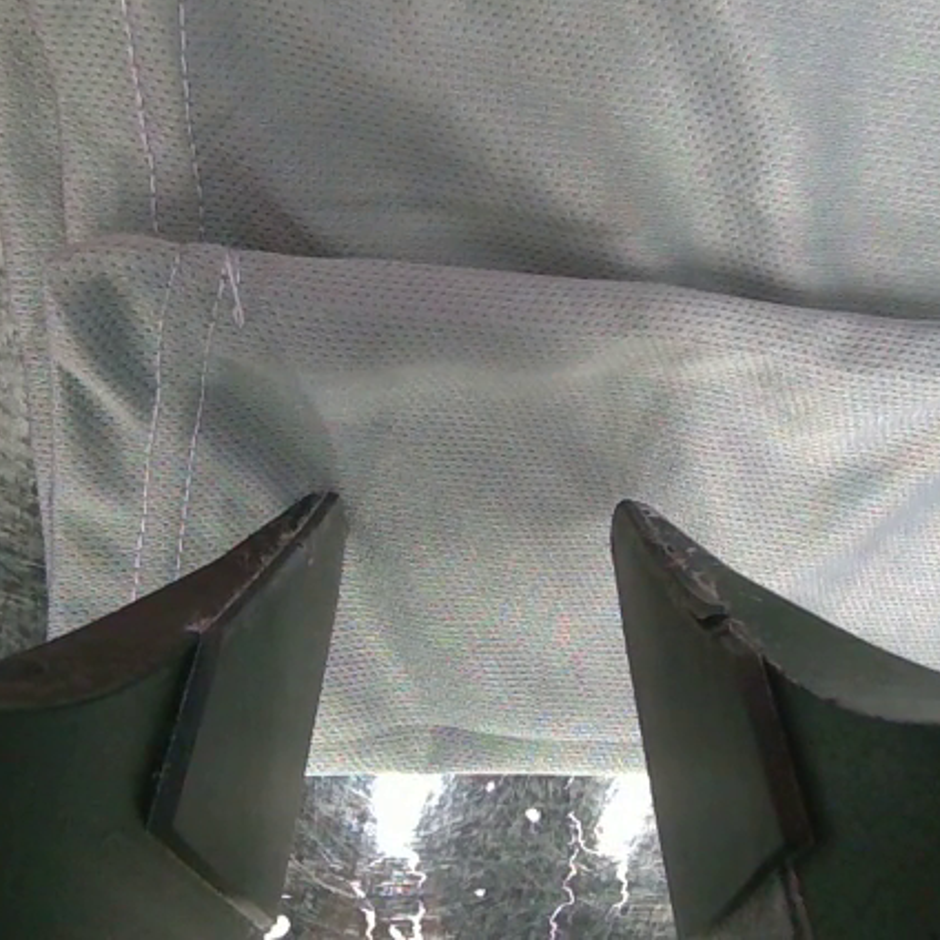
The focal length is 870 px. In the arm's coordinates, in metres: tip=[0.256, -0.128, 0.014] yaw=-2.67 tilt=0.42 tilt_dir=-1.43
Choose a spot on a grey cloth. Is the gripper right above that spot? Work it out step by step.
Grey cloth: pixel (887, 107)
Spot straight below the gripper: (470, 515)
Offset right in the picture ≈ 0.063 m
Offset up in the picture ≈ 0.069 m
Picture right, in the arm's axes = (cos(yaw), sin(yaw)) = (cos(-2.67), sin(-2.67)) = (-0.891, -0.454)
Picture up, in the arm's axes = (-sin(yaw), cos(yaw)) = (0.454, -0.891)
Move = offset right × picture right + offset up × picture up = 0.063 × (-0.891, -0.454) + 0.069 × (0.454, -0.891) = (-0.025, -0.090) m
New position = tip + move = (0.256, -0.128) + (-0.025, -0.090) = (0.231, -0.218) m
Length of the move = √((-0.025)² + (-0.090)²) = 0.093 m
Lined up (within 0.02 m)? 0.093 ≥ 0.02, so no
